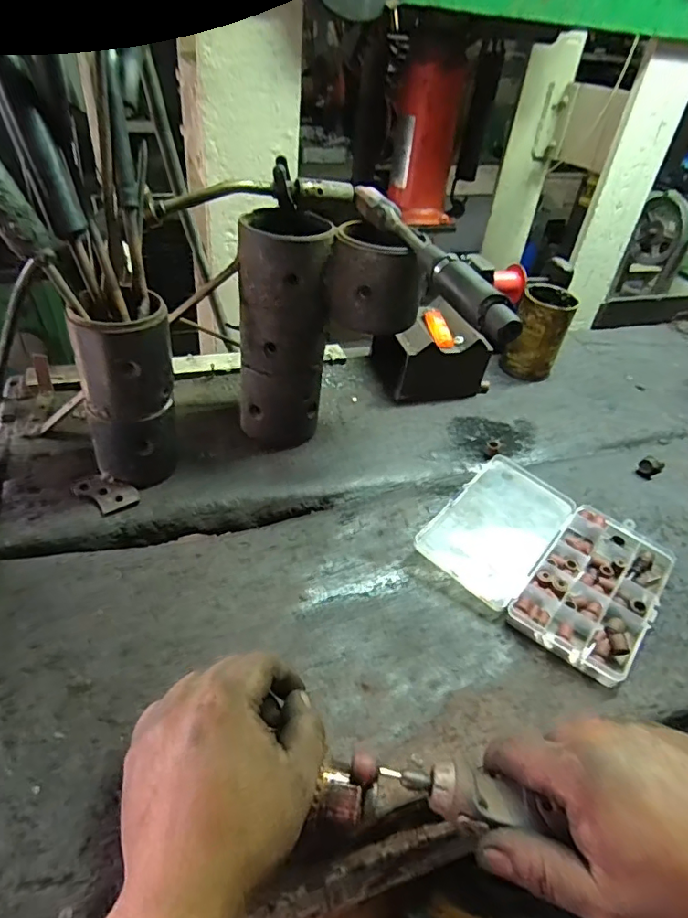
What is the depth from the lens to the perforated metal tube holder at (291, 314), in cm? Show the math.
Edges: (287, 209), (275, 450)
Physical size across the line of sight ≈ 25.4 cm
Apparent size = √((287 - 275)² + (450 - 209)²) = 241 px
Focal length ≈ 520 px
Distance = focal length × physical size / apparent size = 520 × 25.4 / 241 = 54.8 cm
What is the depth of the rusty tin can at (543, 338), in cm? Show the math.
Edges: (555, 285), (520, 380)
Physical size across the line of sight ≈ 14.5 cm
Apparent size = √((555 - 520)² + (380 - 285)²) = 101 px
Distance = focal length × physical size / apparent size = 520 × 14.5 / 101 = 74.7 cm
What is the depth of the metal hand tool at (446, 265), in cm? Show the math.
Edges: (355, 186), (516, 339)
Physical size across the line of sight ≈ 18.5 cm
Apparent size = √((516 - 355)² + (339 - 186)²) = 222 px
Distance = focal length × physical size / apparent size = 520 × 18.5 / 222 = 43.3 cm
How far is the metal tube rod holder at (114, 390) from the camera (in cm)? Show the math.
Edges: (114, 322), (149, 487)
Physical size across the line of sight ≈ 15.7 cm
Apparent size = √((149 - 114)² + (487 - 322)²) = 169 px
Distance = focal length × physical size / apparent size = 520 × 15.7 / 169 = 48.3 cm
